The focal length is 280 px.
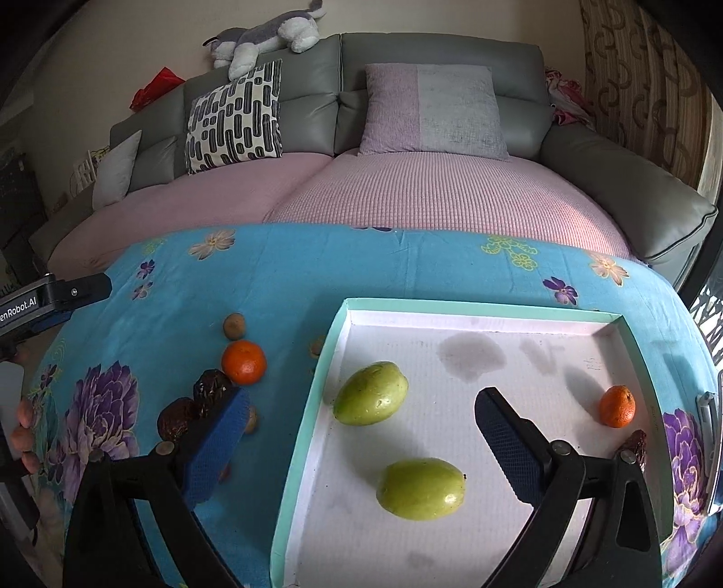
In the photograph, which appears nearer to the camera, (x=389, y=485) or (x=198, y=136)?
(x=389, y=485)

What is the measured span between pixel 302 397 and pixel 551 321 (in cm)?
23.4

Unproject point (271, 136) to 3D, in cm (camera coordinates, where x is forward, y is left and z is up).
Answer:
(73.0, 28.4, 55.9)

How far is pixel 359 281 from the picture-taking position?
0.301 meters

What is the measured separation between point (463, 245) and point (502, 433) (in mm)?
295

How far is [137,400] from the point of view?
0.205 metres

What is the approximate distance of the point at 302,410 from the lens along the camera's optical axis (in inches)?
8.02

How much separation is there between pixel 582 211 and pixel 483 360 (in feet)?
1.480

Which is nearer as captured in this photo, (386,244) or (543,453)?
(543,453)

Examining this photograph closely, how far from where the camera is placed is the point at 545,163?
25.54 inches

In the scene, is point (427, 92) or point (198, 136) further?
point (198, 136)

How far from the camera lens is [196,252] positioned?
38.3 cm

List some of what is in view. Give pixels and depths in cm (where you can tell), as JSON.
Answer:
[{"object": "phone", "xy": [718, 471]}, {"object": "dark date", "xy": [635, 446]}, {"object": "mint-rimmed white tray", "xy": [479, 308], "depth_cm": 22.5}]

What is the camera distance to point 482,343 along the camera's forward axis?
228 millimetres

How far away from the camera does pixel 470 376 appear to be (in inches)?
8.14

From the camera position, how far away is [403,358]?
0.227 metres

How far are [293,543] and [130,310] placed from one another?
1.225 ft

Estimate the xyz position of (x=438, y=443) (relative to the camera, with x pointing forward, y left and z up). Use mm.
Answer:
(173, -54, -93)
